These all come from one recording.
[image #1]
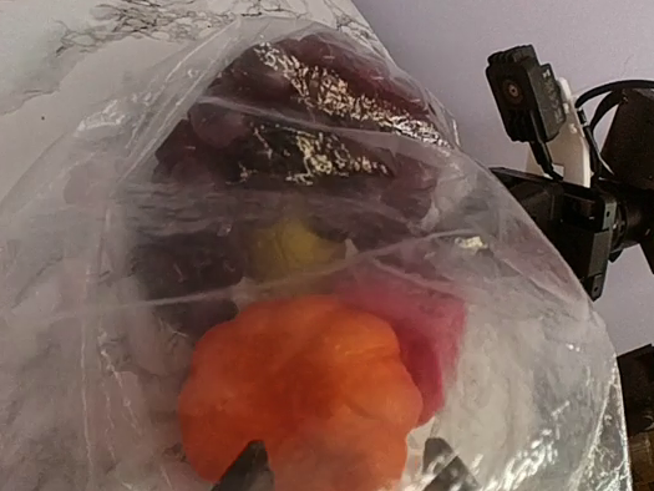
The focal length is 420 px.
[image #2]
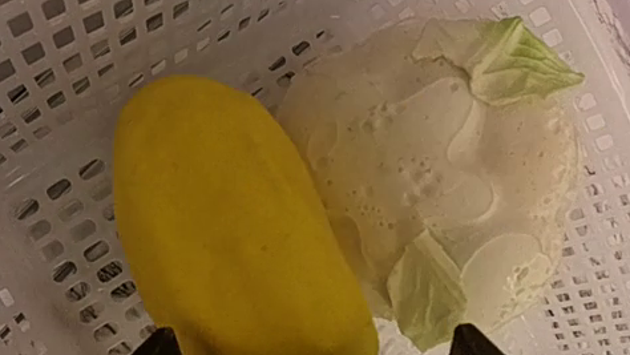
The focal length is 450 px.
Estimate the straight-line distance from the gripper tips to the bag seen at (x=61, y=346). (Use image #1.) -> 4.0 in
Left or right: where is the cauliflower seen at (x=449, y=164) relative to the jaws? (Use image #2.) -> right
